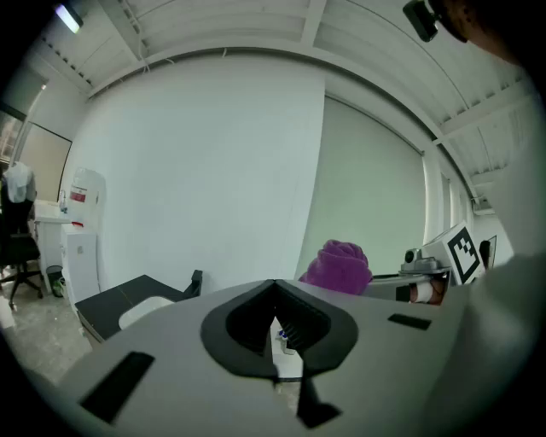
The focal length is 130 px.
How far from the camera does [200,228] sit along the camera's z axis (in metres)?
0.626

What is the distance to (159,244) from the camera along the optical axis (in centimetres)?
60.0

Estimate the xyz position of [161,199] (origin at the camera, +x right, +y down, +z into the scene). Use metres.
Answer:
(-0.653, -0.111, 0.611)

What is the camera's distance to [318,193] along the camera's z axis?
911 millimetres

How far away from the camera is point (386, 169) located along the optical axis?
99.4cm

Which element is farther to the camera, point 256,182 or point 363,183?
point 363,183

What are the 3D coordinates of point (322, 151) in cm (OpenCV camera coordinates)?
(39.7, -53.7, 92.8)

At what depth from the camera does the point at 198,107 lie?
65.0 centimetres

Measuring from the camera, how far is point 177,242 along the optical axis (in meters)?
0.611

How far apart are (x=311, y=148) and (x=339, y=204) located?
1.562 feet

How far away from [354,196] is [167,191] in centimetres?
131.6

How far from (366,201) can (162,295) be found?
158.4 cm

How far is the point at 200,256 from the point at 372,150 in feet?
5.389

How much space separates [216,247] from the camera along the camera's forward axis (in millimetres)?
629

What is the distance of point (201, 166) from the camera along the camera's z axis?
641mm

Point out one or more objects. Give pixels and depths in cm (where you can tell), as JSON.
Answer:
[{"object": "cloth", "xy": [337, 266]}, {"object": "faucet", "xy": [197, 282], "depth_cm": 55.0}]

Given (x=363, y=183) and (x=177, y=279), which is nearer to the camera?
(x=177, y=279)
